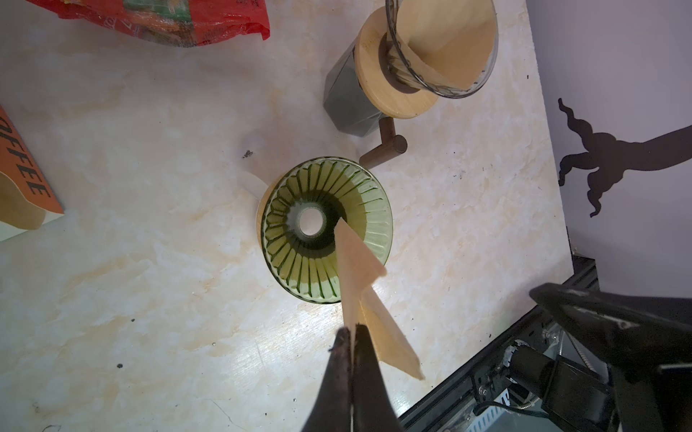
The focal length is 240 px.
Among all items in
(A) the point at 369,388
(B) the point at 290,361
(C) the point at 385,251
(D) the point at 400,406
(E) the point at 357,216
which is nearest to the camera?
(A) the point at 369,388

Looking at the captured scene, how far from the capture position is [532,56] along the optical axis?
47.2 centimetres

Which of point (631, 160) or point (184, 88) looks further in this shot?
point (631, 160)

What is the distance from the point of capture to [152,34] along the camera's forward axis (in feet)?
0.778

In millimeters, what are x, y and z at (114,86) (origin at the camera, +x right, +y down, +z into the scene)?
(-232, -109, 238)

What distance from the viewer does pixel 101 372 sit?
0.237 meters

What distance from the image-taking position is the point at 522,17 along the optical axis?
46.1cm

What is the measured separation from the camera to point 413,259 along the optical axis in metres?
0.375

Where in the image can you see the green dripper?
[284, 231]

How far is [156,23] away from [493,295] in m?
0.584

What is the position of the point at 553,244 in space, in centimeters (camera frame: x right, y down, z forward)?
(42.5, 7.7, 50.6)

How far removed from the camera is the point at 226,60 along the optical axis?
10.80 inches

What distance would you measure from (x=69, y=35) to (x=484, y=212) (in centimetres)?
56.6

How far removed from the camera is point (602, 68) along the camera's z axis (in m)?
0.449

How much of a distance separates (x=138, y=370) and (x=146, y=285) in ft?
0.268

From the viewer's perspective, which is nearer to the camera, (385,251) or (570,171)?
(385,251)

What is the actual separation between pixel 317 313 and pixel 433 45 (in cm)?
31.4

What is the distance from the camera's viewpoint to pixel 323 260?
0.694ft
